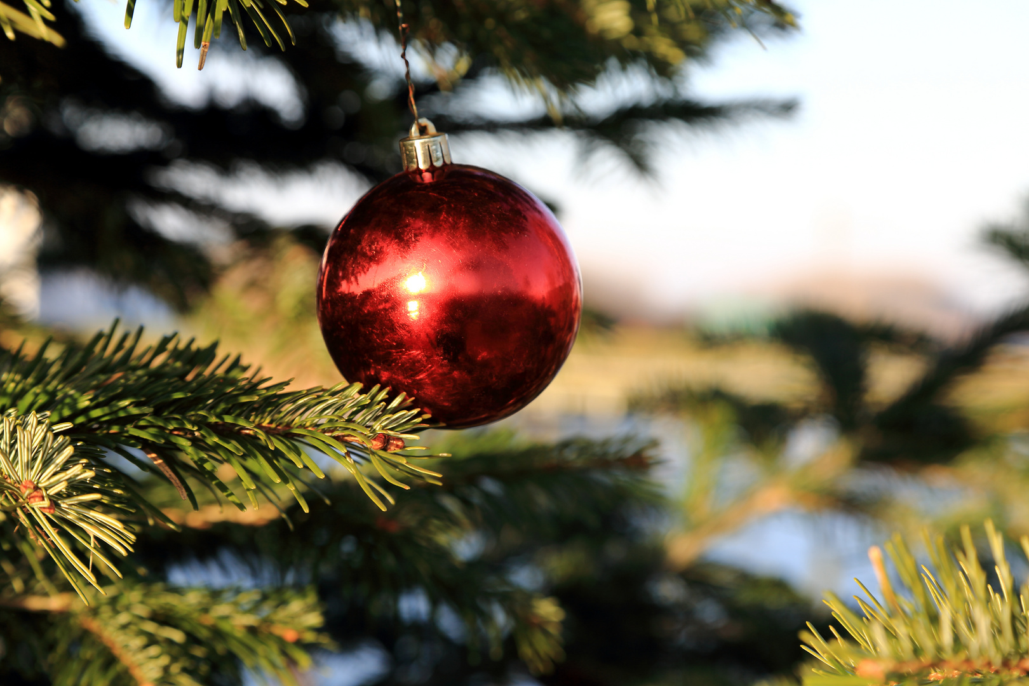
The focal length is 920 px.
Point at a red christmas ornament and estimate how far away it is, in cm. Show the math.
Location: (451, 289)
Opposite edges: (386, 181), (522, 406)
Size in pixels = sqrt((522 - 386)^2 + (406 - 181)^2) = 263 px
Physical size: about 6.0 cm
Distance from the camera = focal length * physical size / size in pixels = 920 * 6.0 / 263 = 21.0 cm
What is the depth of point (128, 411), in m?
0.193
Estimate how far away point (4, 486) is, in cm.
17.5
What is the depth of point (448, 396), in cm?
21.1
